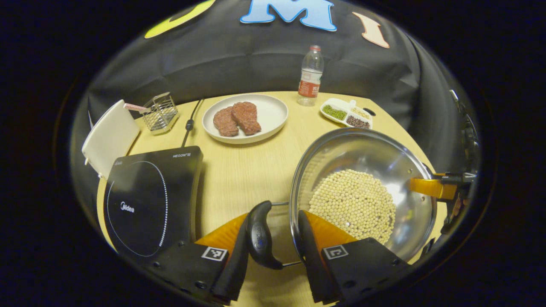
Query: Pick the nearer of the pot @ 362,192 and the surface at 270,69.
Result: It's the pot @ 362,192.
Query: Give me the range from the camera to the surface at 366,212. Answer in mm.
Result: Approximately 162 mm.
Query: Would you say the surface at 374,183 or the surface at 263,256 is farther from the camera?
Result: The surface at 374,183, I'd say.
